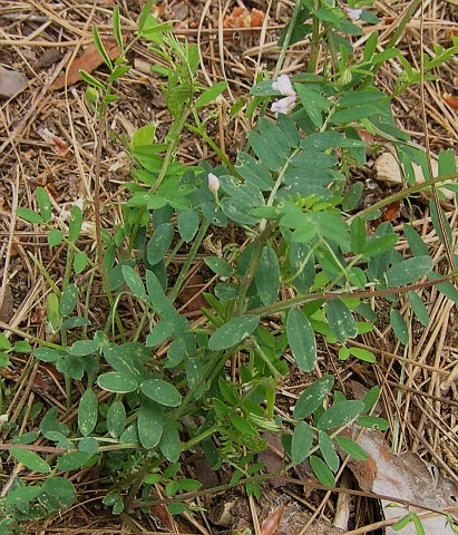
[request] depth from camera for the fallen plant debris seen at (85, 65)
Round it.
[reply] about 38 cm
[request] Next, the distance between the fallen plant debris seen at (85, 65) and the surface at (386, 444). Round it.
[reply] about 17 cm
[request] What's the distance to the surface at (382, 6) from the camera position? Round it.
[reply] about 41 cm
